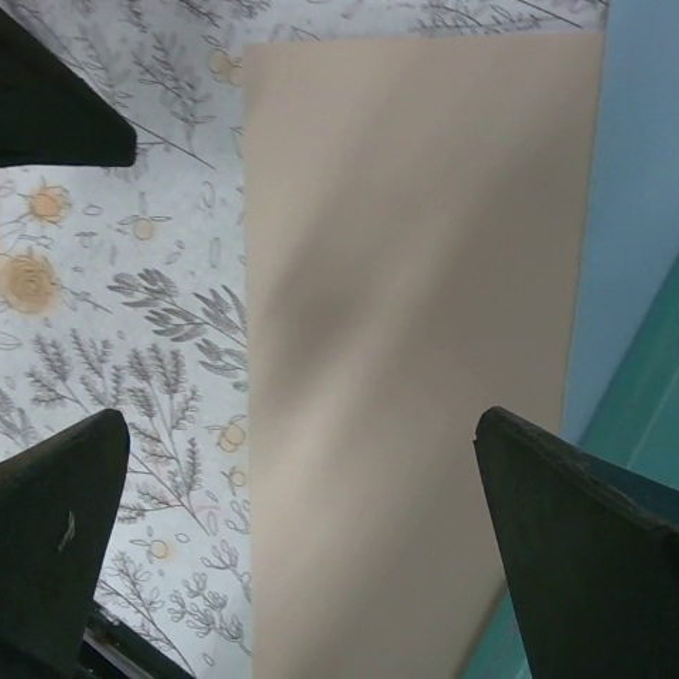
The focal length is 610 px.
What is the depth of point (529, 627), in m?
0.116
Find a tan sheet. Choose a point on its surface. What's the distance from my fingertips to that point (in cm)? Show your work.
Where the fingertips would meet: pixel (300, 422), depth ≈ 14.9 cm
Tan sheet: pixel (416, 137), depth ≈ 23.0 cm
Ahead = object depth - fingertip depth = 23.0 - 14.9 = 8.1 cm
Right of the fingertips ≈ 4.3 cm
Down from the fingertips ≈ -9.7 cm
Distance = sqrt(ahead^2 + right^2 + down^2) = sqrt(8.1^2 + 4.3^2 + (-9.7)^2) = 13.3 cm
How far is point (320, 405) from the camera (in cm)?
24.7
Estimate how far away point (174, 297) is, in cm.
27.1
